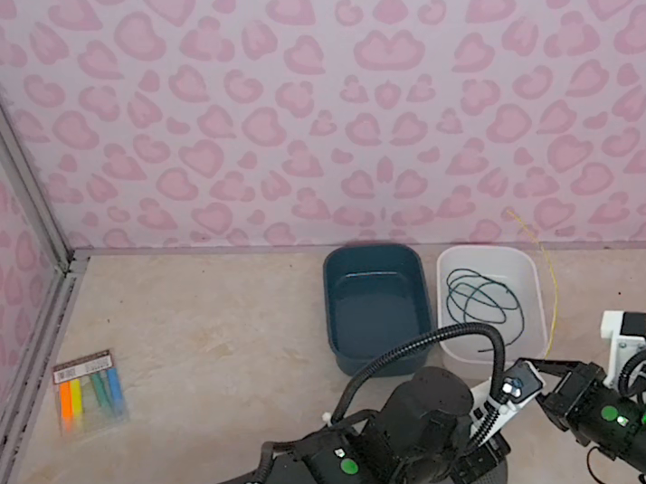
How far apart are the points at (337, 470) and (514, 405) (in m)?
0.18
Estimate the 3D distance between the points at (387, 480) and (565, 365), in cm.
26.1
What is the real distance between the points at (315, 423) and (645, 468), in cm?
49.3
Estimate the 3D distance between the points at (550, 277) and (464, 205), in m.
0.20
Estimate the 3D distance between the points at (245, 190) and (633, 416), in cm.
75.1
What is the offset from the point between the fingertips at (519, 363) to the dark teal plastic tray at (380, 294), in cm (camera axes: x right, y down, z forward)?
-14.1, -8.6, 40.1
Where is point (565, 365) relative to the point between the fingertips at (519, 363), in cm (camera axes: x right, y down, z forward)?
3.8, -0.2, -4.7
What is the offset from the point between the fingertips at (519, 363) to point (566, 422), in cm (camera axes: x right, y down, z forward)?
2.3, 5.1, -9.6
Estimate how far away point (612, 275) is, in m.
1.20
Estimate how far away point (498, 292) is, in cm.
115.4
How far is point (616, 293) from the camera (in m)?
1.17
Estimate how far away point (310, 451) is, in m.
0.57
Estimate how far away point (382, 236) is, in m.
1.25
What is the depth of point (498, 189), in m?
1.17
